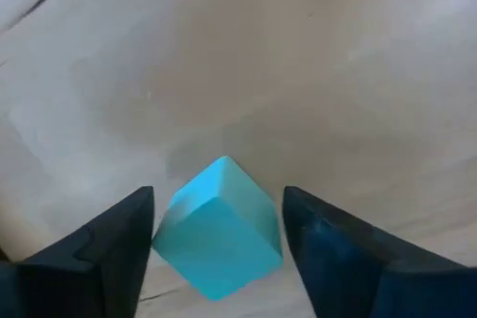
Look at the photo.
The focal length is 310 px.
Input: how much distance between gripper fingers and the small teal cube
(in centimeters)
Output: 1.8 centimetres.
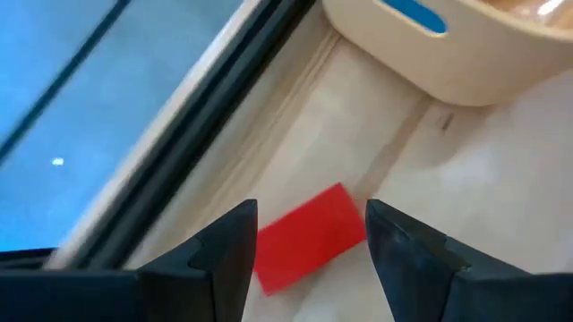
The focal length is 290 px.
Input: how much distance between gripper fingers and the small red block at [308, 237]
(in centimeters)
Output: 3.9 centimetres.
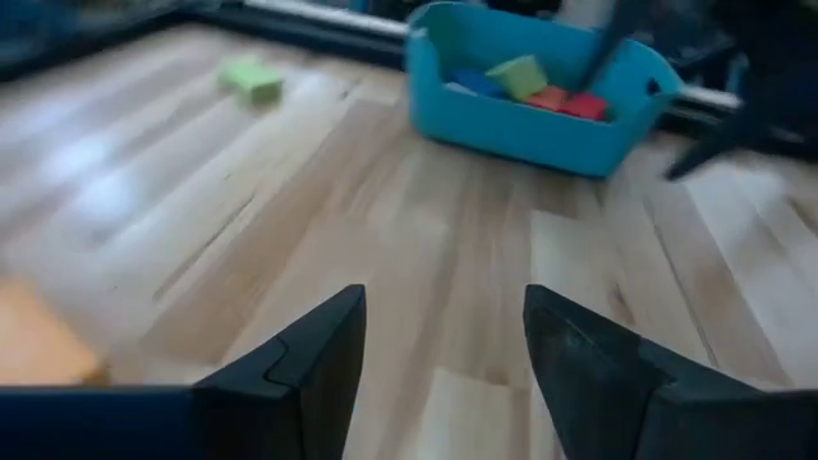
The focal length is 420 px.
Input: how much distance between gripper fingers and the teal bin at [537, 88]
(in centimeters)
Output: 31.7 centimetres.
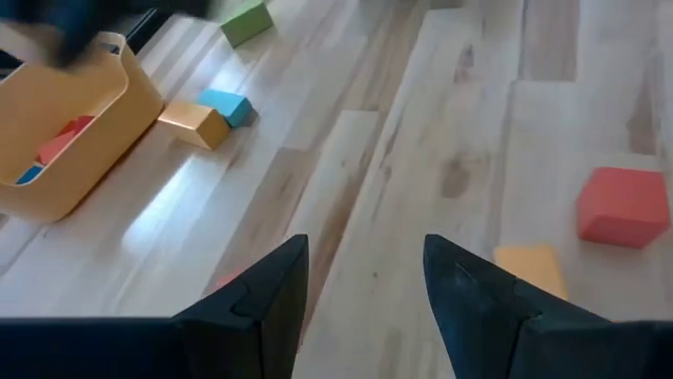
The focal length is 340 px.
Input: how much distance between gripper fingers and the red wooden cube
(in centimeters)
Output: 14.5 centimetres.
